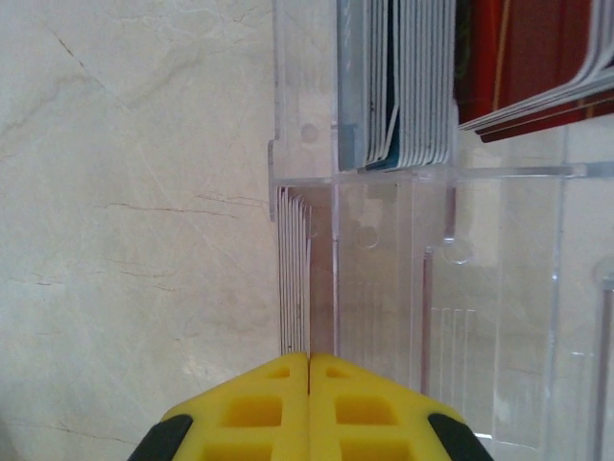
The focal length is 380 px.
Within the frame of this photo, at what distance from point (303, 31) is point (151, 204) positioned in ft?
0.318

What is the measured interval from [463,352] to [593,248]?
0.189ft

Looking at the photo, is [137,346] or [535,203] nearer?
[535,203]

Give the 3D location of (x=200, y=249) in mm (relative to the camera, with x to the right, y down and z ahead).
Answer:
(-44, 8, 165)

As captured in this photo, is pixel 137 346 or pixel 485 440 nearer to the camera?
pixel 485 440

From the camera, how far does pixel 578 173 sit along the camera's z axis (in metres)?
0.123

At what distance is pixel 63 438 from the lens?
20.2cm

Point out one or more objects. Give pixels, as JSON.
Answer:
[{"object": "clear plastic rack", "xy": [384, 288]}]

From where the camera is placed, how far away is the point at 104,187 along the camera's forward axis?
17.4 cm

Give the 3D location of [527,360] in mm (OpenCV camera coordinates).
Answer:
(84, 48, 139)

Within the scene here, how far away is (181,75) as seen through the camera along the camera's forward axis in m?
0.156

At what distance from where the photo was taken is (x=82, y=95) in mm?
171

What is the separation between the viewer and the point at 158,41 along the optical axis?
157mm

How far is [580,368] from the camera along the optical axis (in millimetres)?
135

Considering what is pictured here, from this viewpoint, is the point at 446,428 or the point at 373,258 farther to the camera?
the point at 373,258

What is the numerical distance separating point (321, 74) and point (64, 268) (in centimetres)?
15.4

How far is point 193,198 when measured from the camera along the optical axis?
0.162 metres

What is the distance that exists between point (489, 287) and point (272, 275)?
0.083 metres
